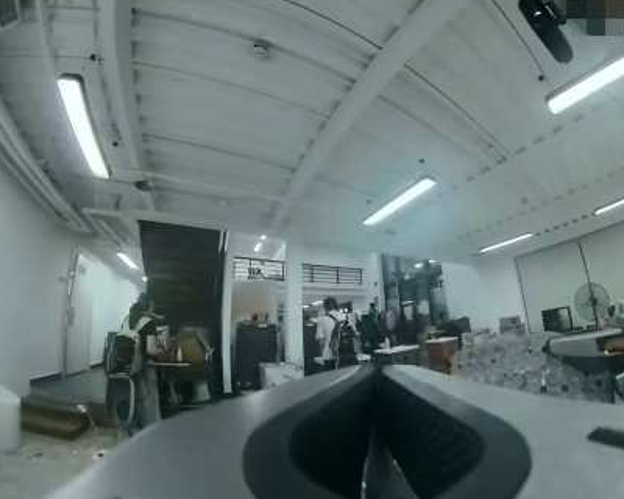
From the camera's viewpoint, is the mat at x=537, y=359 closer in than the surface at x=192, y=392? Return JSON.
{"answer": true}

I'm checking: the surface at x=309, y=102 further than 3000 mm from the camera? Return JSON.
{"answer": false}

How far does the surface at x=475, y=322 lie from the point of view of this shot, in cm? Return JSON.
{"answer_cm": 474.8}

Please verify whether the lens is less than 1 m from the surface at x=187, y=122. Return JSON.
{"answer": false}

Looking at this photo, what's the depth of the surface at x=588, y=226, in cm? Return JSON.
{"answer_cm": 278.9}

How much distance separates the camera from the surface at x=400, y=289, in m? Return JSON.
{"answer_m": 5.738}

